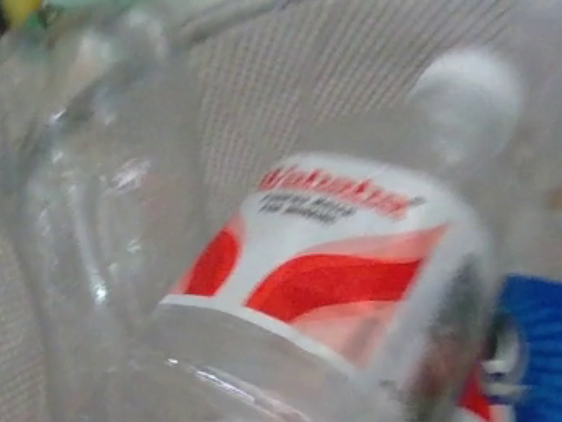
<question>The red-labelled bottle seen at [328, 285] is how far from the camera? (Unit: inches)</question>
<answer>roughly 4.8 inches</answer>
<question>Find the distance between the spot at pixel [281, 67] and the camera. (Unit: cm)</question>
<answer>roughly 20.5 centimetres</answer>
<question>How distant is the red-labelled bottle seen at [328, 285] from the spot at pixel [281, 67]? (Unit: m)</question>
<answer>roughly 0.102 metres</answer>
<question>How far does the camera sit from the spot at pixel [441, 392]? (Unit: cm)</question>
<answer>roughly 12.2 centimetres</answer>
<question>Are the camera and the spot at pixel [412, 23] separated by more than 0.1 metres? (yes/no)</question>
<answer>yes</answer>
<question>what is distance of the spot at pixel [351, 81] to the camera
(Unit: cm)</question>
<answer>roughly 20.6 centimetres</answer>
